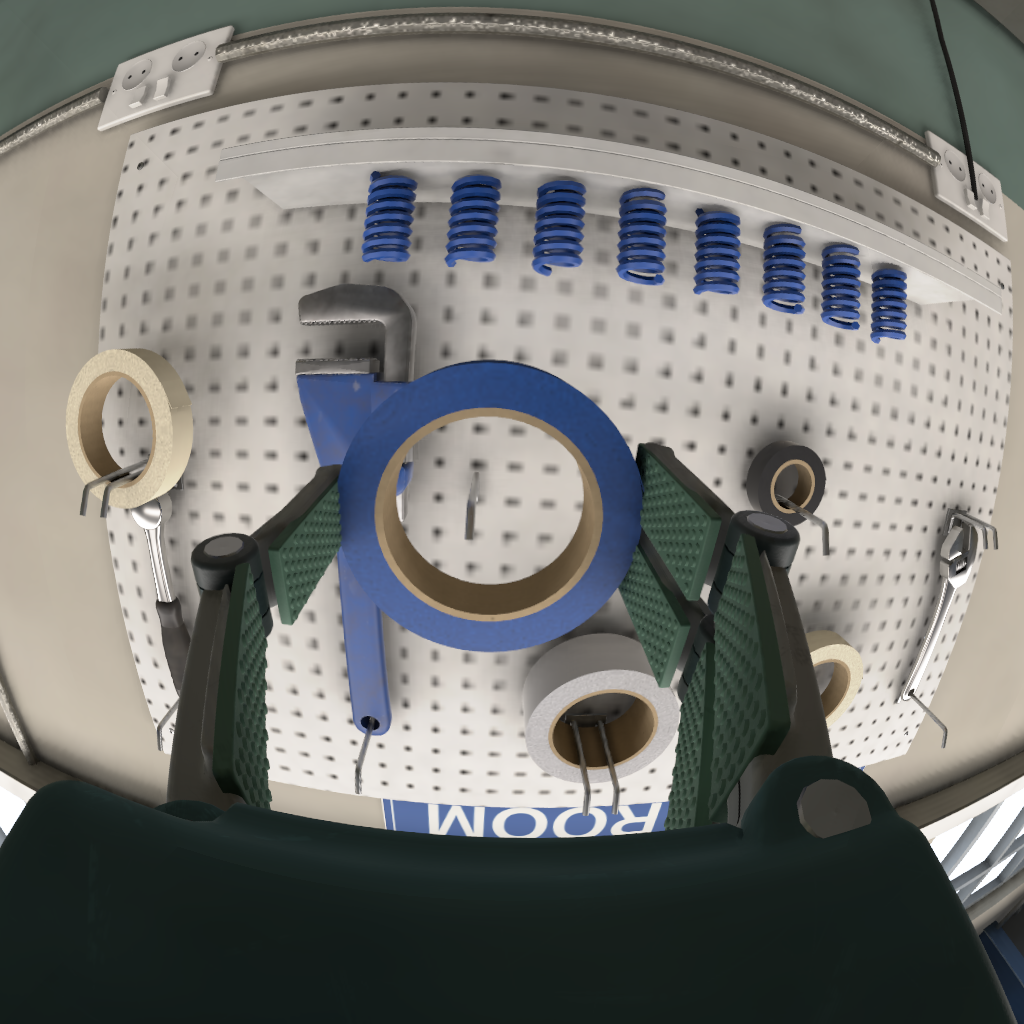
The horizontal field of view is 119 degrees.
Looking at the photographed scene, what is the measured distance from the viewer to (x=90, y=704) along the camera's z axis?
416mm

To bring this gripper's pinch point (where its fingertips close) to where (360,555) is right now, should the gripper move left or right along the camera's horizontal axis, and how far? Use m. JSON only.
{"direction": "left", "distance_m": 0.048}

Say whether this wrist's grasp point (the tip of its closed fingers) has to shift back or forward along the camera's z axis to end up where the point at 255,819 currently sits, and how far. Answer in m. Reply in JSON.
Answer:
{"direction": "back", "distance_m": 0.134}

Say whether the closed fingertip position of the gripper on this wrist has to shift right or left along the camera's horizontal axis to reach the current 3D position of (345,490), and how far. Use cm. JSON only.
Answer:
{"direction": "left", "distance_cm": 5.1}

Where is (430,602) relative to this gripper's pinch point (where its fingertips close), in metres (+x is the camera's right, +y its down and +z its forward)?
(-0.023, 0.030, 0.010)

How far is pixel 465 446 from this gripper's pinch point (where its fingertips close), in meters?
0.170

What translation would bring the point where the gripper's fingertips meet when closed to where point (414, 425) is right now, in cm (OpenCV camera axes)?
(-2.5, -3.4, -1.3)

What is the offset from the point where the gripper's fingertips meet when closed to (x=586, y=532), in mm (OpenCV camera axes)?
(37, 3, 12)

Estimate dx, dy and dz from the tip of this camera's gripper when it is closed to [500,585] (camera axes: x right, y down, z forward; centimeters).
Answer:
(0.3, 2.7, 3.5)

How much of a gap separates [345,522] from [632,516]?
10.4 centimetres

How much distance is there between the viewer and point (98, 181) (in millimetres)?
279

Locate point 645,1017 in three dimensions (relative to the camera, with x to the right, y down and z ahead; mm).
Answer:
(10, 39, 23)

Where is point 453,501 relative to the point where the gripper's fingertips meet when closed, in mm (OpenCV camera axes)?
(-33, -12, 170)

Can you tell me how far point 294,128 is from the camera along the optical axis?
26.9 cm

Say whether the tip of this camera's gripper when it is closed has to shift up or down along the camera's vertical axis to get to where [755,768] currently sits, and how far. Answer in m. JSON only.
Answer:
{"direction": "down", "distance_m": 0.032}

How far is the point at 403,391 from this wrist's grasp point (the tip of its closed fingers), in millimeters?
55

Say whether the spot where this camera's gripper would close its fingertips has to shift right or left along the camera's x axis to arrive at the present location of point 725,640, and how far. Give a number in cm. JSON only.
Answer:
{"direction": "right", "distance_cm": 5.5}

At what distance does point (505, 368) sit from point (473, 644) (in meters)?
0.107

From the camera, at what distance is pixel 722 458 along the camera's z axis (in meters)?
0.344

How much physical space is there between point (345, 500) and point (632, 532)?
10.5cm
